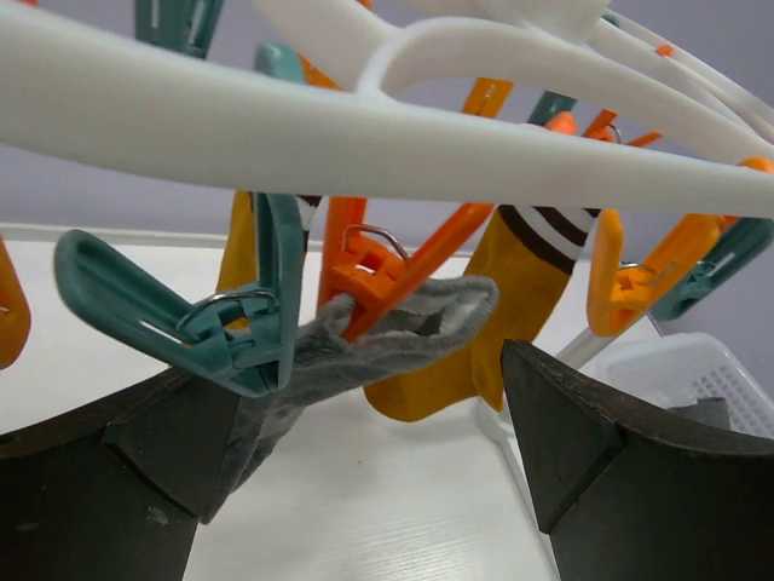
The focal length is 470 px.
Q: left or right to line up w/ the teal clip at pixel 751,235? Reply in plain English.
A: The lateral correction needed for the teal clip at pixel 751,235 is to the right.
